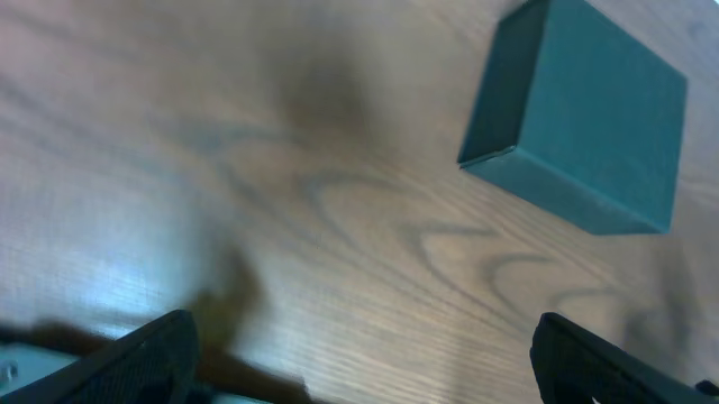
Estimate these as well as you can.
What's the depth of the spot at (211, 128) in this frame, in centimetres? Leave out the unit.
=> 29.0
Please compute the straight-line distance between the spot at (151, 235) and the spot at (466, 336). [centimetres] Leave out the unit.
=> 29.6
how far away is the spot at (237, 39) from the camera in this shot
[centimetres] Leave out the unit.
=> 30.3
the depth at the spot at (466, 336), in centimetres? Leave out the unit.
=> 36.0
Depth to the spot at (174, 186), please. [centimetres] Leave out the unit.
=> 27.7
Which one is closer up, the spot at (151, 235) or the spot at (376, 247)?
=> spot at (151, 235)
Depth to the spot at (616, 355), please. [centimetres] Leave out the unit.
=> 6.9
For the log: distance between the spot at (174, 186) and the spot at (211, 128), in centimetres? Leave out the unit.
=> 5.4
